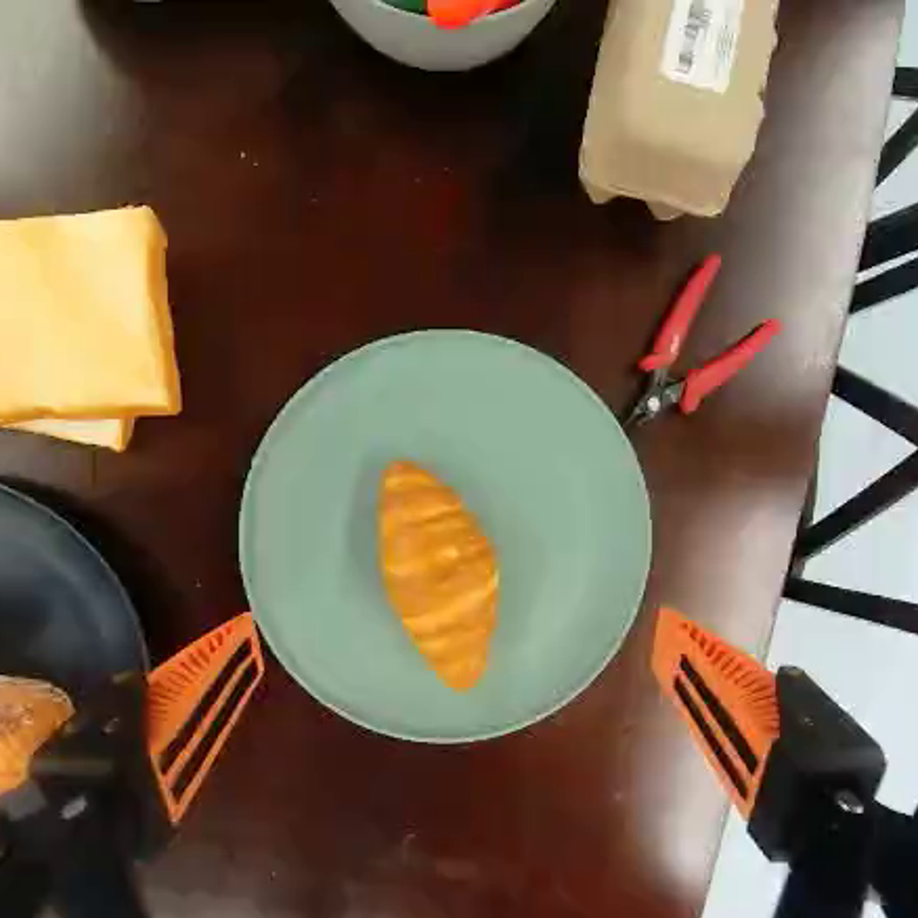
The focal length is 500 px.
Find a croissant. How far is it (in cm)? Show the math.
Position in the image: (439, 560)
Edge pixels: (434, 478), (445, 681)
Apparent size = √((445 - 434)² + (681 - 478)²) = 203 px
True size ≈ 12.4 cm
Depth = focal length × true size / apparent size = 500 × 12.4 / 203 = 30.5 cm
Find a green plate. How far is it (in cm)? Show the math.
Position in the image: (485, 409)
Edge pixels: (239, 536), (648, 536)
Apparent size = 648 - 239 = 409 px
True size ≈ 25.9 cm
Depth = focal length × true size / apparent size = 500 × 25.9 / 409 = 31.7 cm
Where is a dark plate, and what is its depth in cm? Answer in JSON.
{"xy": [28, 602], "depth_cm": 30.9}
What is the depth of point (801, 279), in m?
0.348
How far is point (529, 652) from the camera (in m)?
0.335
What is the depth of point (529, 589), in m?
0.335
